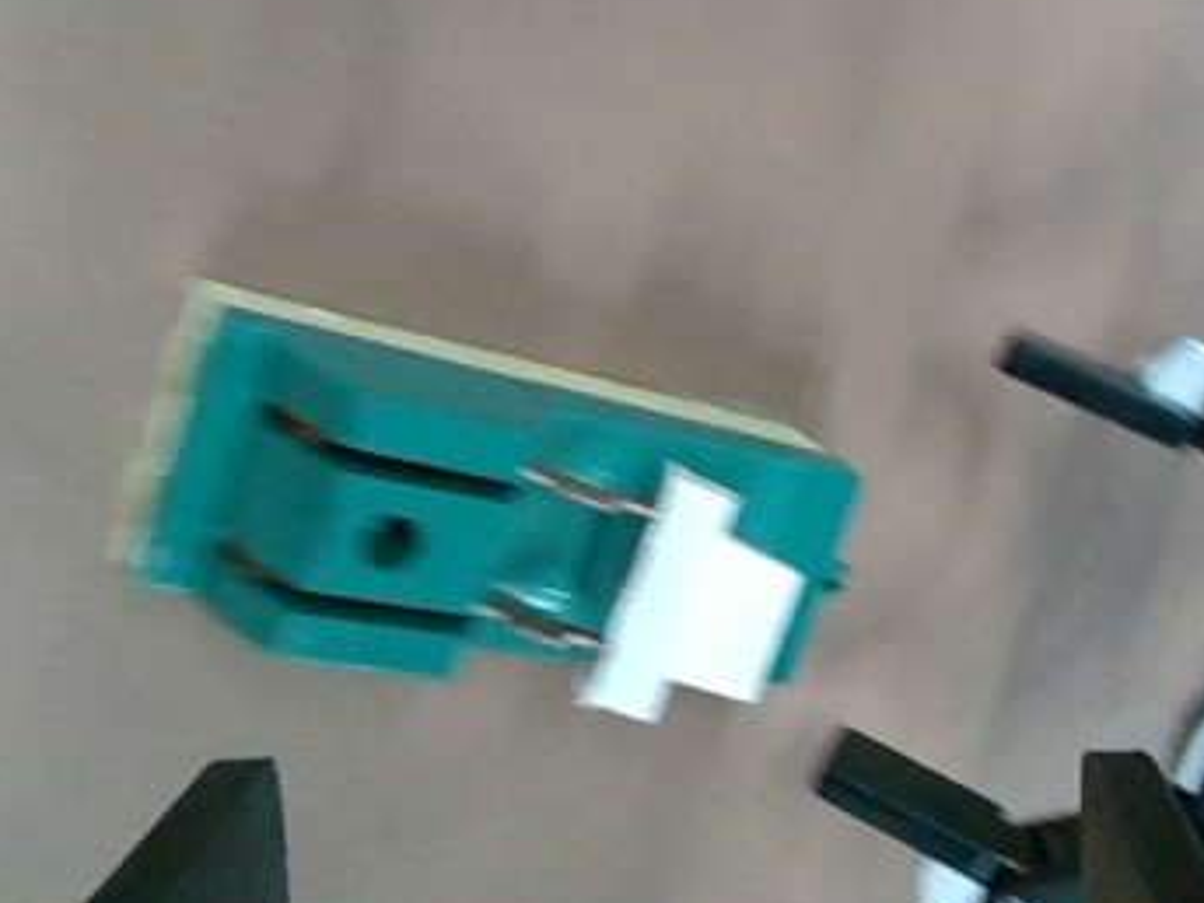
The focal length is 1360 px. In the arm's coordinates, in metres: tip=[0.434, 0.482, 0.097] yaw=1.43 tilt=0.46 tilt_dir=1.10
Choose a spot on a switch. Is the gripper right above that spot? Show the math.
Switch: pixel (449, 512)
Spot straight below the gripper: (536, 561)
Error right in the image ≈ -0.016 m
Error up in the image ≈ 0.017 m
Image right, in the arm's axes = (cos(yaw), sin(yaw)) = (cos(1.43), sin(1.43)) = (0.140, 0.990)
Image up, in the arm's axes = (-sin(yaw), cos(yaw)) = (-0.990, 0.140)
Move = error right * image right + error up * image up = -0.016 * (0.140, 0.990) + 0.017 * (-0.990, 0.140) = (-0.019, -0.013) m
Target = tip + move = (0.434, 0.482) + (-0.019, -0.013) = (0.415, 0.469) m
Length of the move = sqrt((-0.019)^2 + (-0.013)^2) = 0.023 m
Lined up (within 0.02 m)? 0.023 >= 0.02, so no
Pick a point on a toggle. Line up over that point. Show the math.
Toggle: pixel (687, 617)
Spot straight below the gripper: (536, 561)
Error right in the image ≈ 0.027 m
Error up in the image ≈ -0.018 m
Image right, in the arm's axes = (cos(yaw), sin(yaw)) = (cos(1.43), sin(1.43)) = (0.140, 0.990)
Image up, in the arm's axes = (-sin(yaw), cos(yaw)) = (-0.990, 0.140)
Move = error right * image right + error up * image up = 0.027 * (0.140, 0.990) + (-0.018) * (-0.990, 0.140) = (0.022, 0.024) m
Target = tip + move = (0.434, 0.482) + (0.022, 0.024) = (0.456, 0.506) m
Length of the move = sqrt(0.022^2 + 0.024^2) = 0.033 m
Lined up before moving (within 0.02 m)? 0.033 >= 0.02, so no
